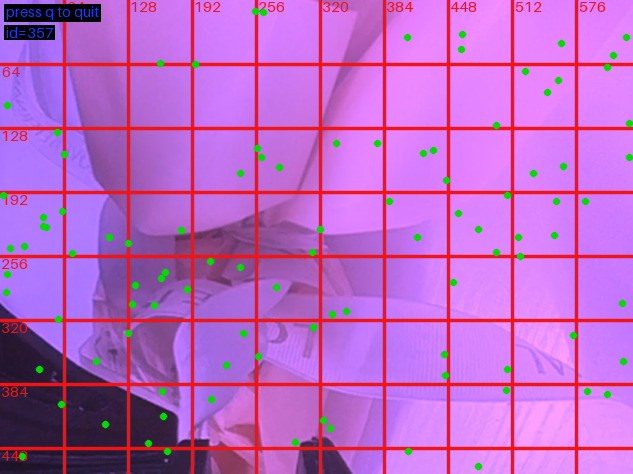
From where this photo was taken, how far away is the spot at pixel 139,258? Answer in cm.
12.6 centimeters
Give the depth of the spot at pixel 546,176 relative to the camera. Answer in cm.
13.1 centimeters
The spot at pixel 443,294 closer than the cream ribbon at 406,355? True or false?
false
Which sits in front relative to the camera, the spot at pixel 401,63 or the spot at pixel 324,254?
the spot at pixel 401,63
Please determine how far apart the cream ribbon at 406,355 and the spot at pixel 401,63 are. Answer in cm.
6.1 centimeters
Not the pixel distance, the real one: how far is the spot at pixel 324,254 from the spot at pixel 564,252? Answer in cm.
7.1 centimeters
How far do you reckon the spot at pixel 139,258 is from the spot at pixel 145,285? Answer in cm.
0.8 centimeters
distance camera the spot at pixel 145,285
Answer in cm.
12.7 centimeters
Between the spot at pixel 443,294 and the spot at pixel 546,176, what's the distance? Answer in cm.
5.0 centimeters
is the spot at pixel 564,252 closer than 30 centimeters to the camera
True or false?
true
